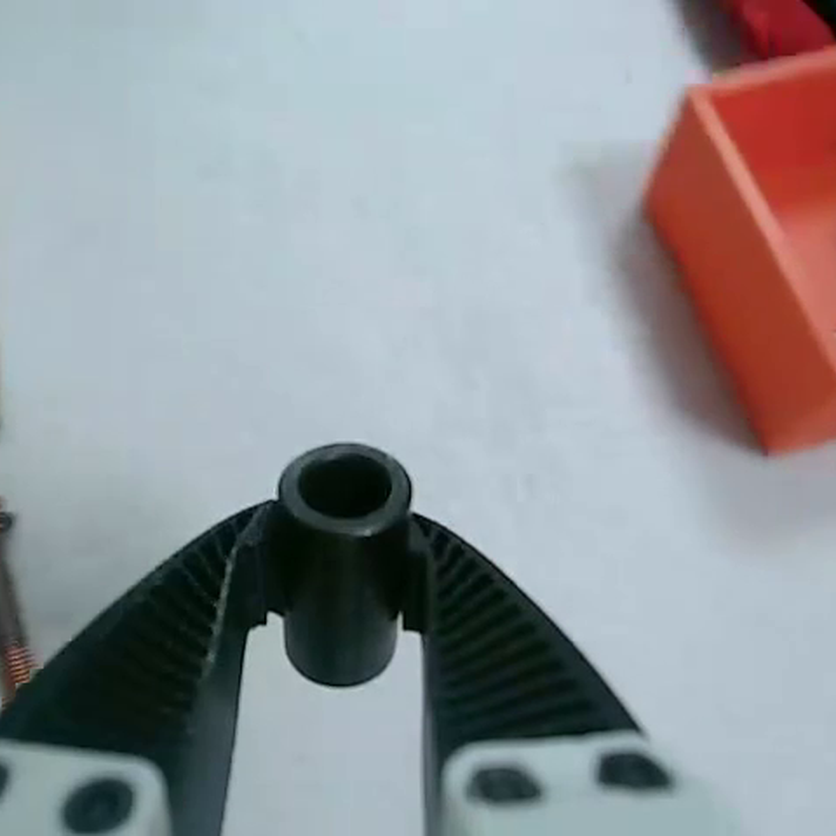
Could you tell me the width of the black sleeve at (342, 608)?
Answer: 2.5 cm.
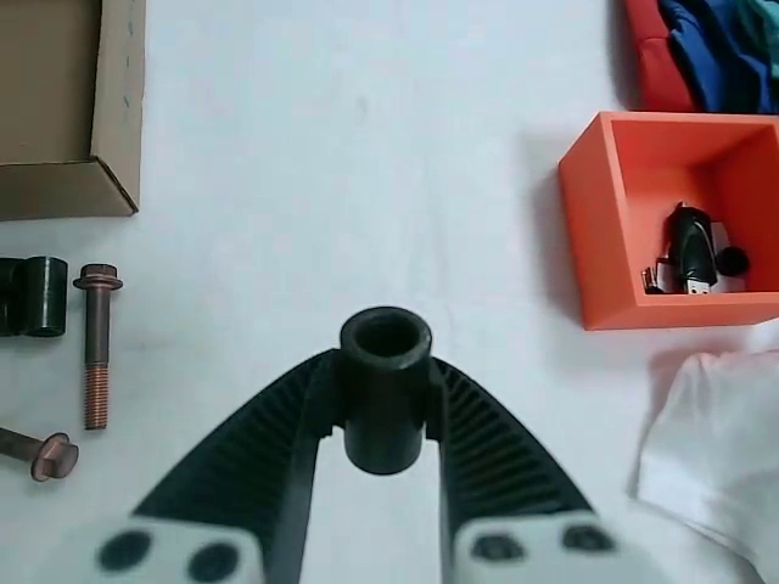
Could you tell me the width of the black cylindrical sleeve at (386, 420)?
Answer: 2.1 cm.
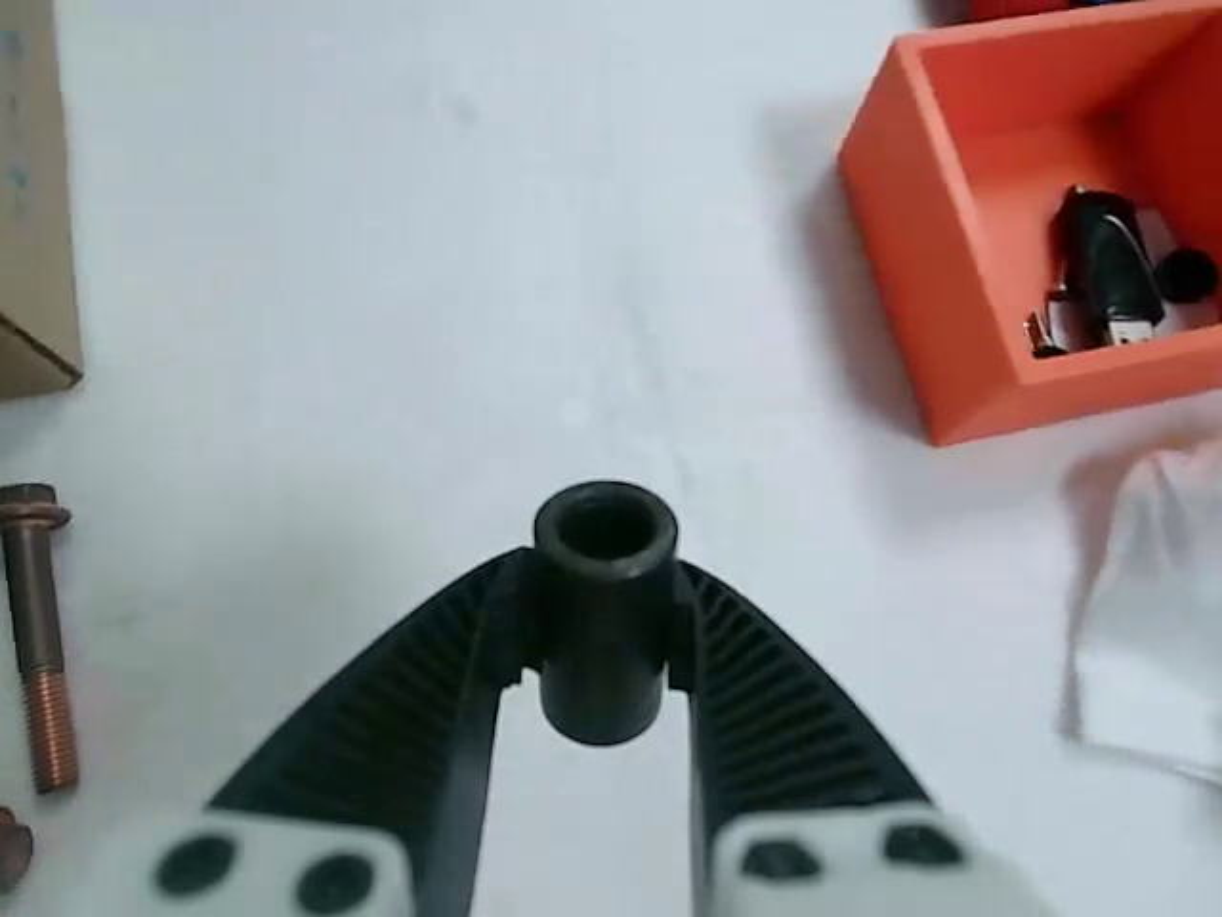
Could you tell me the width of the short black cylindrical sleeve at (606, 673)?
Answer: 2.0 cm.
